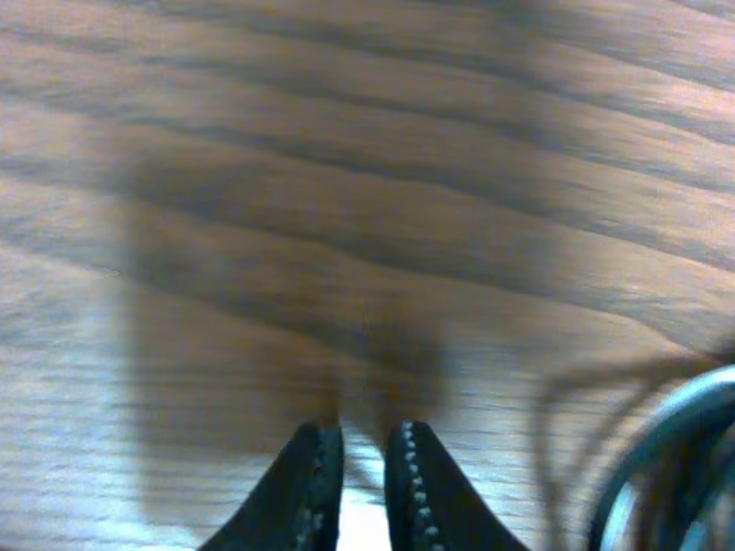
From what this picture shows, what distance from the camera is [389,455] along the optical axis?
0.100 meters

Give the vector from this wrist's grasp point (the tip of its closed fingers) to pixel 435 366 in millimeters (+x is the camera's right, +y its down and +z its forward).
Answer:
(15, -15, 5)

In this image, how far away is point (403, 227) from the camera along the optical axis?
96 mm

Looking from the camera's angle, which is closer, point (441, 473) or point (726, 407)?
point (441, 473)

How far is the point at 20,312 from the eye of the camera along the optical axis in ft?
0.301

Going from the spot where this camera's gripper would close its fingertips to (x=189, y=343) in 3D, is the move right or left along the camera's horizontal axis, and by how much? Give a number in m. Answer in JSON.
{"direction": "left", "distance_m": 0.033}

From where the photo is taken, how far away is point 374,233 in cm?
9.5

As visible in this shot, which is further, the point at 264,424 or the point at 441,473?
the point at 264,424

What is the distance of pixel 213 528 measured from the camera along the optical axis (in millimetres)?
101

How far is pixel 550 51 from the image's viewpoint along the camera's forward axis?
9.4 centimetres

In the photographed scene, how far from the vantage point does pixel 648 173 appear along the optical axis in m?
0.098

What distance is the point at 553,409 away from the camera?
0.340 feet

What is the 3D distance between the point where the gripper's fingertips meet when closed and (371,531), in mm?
22

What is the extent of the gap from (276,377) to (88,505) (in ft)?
0.150

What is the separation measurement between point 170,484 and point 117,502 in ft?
0.037

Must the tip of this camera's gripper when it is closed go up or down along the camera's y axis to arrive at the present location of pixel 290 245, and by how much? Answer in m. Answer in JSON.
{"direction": "up", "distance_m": 0.039}

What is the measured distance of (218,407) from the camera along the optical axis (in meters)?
0.097

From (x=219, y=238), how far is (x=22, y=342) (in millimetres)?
42

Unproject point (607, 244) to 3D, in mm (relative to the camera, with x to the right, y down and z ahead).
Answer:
(48, -6, 100)

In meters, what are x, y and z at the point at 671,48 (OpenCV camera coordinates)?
(0.059, -0.044, 0.095)

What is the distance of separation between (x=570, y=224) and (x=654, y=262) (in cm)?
2.0

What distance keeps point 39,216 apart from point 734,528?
157mm

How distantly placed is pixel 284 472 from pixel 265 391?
0.028 m

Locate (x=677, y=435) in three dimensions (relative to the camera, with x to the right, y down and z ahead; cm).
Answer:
(6.7, 3.4, 10.6)
